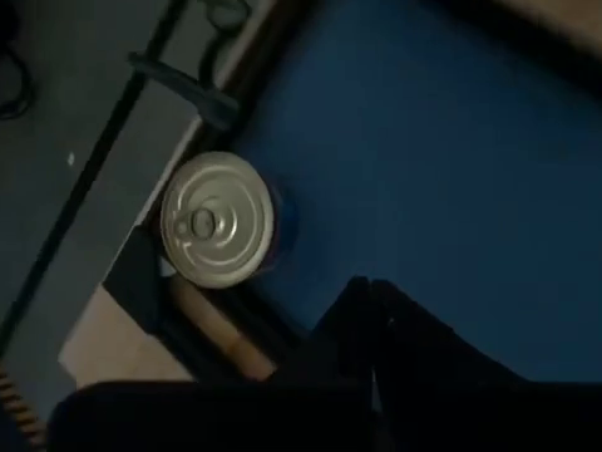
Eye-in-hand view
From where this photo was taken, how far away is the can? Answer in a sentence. I'd estimate 0.249 meters.
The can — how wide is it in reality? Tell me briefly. About 0.086 meters across.
